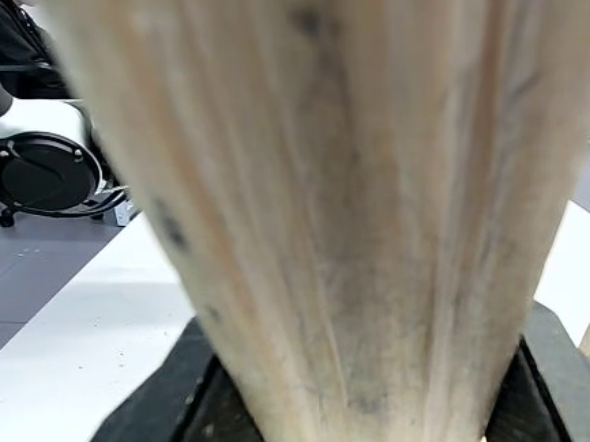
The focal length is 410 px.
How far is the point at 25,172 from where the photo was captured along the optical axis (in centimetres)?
36.6

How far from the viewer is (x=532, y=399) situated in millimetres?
52

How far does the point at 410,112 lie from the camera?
43 millimetres

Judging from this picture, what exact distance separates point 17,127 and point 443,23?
0.39 meters

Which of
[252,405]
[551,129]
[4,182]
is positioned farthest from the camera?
[4,182]

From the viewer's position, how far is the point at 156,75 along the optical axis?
0.04 meters

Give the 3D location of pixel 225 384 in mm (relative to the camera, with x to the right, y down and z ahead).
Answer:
(-11, 25, 64)

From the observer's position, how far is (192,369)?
6.5 cm

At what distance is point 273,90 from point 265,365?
0.124ft

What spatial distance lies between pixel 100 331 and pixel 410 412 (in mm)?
357

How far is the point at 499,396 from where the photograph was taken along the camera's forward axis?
6.3 cm

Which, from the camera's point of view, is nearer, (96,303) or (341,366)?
(341,366)

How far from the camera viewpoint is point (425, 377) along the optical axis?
5.6 centimetres

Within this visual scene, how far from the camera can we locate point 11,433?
274 millimetres

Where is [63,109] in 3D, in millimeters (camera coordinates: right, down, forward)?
(-185, -88, 391)

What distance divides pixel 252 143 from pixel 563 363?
2.09 inches

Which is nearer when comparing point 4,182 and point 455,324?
point 455,324
